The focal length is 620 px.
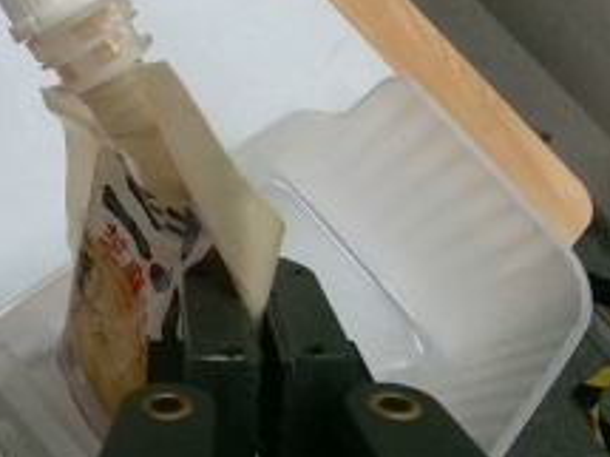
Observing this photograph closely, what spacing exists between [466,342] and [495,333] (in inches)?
0.68

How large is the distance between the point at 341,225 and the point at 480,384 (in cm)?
10.3

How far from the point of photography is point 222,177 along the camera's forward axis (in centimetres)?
9.2

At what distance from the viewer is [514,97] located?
149.8 cm

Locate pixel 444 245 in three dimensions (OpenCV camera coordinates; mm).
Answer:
(63, 9, 307)

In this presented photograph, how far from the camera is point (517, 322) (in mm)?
295

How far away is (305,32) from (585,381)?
108.0 cm

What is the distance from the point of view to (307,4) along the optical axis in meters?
0.400

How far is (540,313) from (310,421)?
0.749ft

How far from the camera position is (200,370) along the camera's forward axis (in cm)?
7.6

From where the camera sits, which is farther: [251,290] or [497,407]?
[497,407]

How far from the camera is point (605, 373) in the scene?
1277 millimetres

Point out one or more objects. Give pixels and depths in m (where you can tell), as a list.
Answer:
- container (441, 211): 0.298 m
- pouch (114, 279)

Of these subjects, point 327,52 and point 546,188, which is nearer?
point 327,52

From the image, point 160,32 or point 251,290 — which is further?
point 160,32

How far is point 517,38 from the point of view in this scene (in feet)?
5.234

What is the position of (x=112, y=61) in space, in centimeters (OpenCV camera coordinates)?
(-2.8, -2.5, 8.9)

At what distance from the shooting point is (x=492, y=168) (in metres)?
0.278
